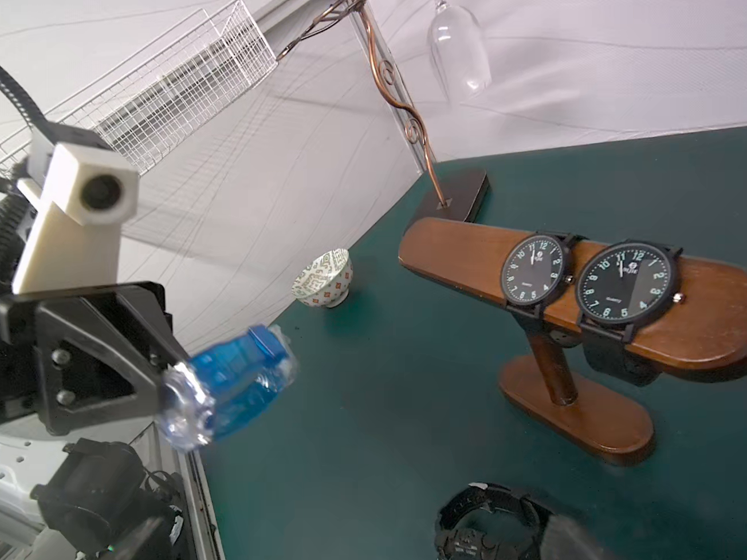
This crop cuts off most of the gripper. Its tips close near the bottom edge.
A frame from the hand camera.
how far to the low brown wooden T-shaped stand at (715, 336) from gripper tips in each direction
Right 14.0 cm, up 1.6 cm and forward 7.0 cm
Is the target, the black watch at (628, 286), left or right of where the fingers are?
Right
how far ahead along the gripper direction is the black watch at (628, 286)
10.2 cm
